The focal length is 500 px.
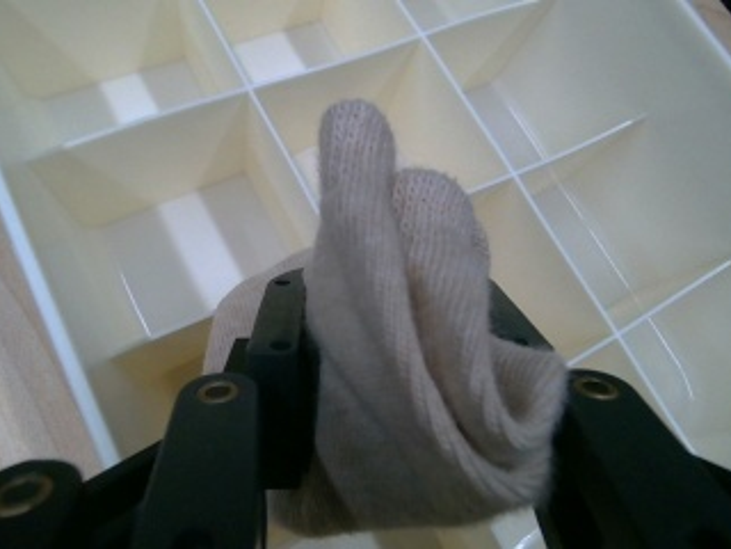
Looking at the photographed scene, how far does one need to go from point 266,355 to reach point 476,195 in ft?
0.343

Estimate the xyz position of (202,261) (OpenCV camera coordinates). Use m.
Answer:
(-0.059, -0.005, 0.174)

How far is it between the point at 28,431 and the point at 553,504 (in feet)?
0.495

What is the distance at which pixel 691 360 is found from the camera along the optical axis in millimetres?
202

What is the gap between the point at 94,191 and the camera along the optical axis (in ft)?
0.488

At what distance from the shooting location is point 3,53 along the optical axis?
15.6 centimetres

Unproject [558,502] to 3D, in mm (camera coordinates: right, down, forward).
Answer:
(26, 31, 69)

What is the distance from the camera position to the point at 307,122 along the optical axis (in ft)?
0.588

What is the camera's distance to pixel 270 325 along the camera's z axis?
82mm

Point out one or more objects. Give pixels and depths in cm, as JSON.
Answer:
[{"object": "beige knitted cloth", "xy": [407, 344], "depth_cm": 6.8}]

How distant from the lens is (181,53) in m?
0.195

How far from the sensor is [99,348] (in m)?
0.108

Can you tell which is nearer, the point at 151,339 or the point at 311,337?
the point at 311,337

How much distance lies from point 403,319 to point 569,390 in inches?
1.03

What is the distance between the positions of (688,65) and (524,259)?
80 millimetres

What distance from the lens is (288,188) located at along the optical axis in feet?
0.497

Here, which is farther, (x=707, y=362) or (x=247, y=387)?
(x=707, y=362)

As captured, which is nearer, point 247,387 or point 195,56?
point 247,387
